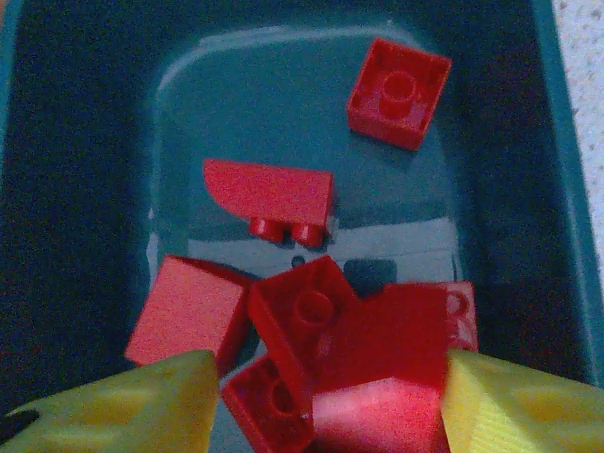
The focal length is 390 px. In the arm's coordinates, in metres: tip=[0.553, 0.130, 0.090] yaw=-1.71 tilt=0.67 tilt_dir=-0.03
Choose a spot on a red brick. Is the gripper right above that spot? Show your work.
Red brick: pixel (385, 415)
Going straight down, the gripper lands at: (327, 369)
Gap right in the image ~ 0.013 m
Gap up in the image ~ -0.008 m
Image right, in the arm's axes = (cos(yaw), sin(yaw)) = (cos(-1.71), sin(-1.71)) = (-0.139, -0.990)
Image up, in the arm's axes = (-sin(yaw), cos(yaw)) = (0.990, -0.139)
Move = gap right * image right + gap up * image up = 0.013 * (-0.139, -0.990) + (-0.008) * (0.990, -0.139) = (-0.010, -0.012) m
Target = tip + move = (0.553, 0.130) + (-0.010, -0.012) = (0.543, 0.118) m
Distance to move = sqrt((-0.010)**2 + (-0.012)**2) = 0.016 m
Lined up (within 0.02 m)? 0.016 < 0.02, so yes
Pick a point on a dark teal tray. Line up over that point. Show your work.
Dark teal tray: pixel (565, 180)
Going straight down, the gripper lands at: (327, 369)
Gap right in the image ~ 0.060 m
Gap up in the image ~ 0.045 m
Image right, in the arm's axes = (cos(yaw), sin(yaw)) = (cos(-1.71), sin(-1.71)) = (-0.139, -0.990)
Image up, in the arm's axes = (-sin(yaw), cos(yaw)) = (0.990, -0.139)
Move = gap right * image right + gap up * image up = 0.060 * (-0.139, -0.990) + 0.045 * (0.990, -0.139) = (0.036, -0.066) m
Target = tip + move = (0.553, 0.130) + (0.036, -0.066) = (0.589, 0.064) m
Distance to move = sqrt(0.036**2 + (-0.066)**2) = 0.075 m
Lined up already (within 0.02 m)? 0.075 >= 0.02, so no
